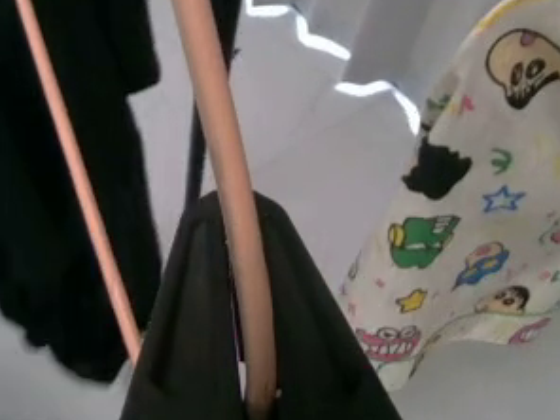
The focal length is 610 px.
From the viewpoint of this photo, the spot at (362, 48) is 1.45 m away.
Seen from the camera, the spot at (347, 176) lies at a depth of 1.44 m.
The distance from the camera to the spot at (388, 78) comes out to 1.48 m.
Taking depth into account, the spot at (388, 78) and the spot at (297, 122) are 0.23 m apart.
